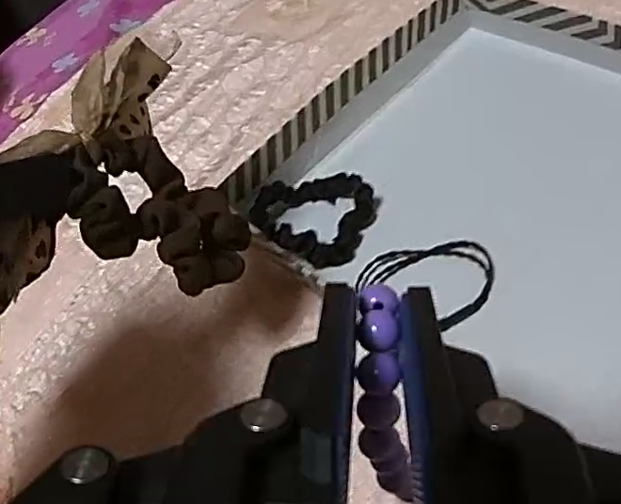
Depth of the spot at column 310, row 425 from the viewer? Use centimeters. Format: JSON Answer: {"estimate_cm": 8.2}
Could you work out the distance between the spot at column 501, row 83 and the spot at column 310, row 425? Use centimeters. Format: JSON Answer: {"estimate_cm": 31.1}
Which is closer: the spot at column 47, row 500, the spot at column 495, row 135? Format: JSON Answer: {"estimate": "spot at column 47, row 500"}
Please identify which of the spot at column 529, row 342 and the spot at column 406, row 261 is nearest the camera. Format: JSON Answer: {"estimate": "spot at column 529, row 342"}
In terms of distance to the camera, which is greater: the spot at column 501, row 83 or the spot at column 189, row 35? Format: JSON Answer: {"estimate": "spot at column 189, row 35"}
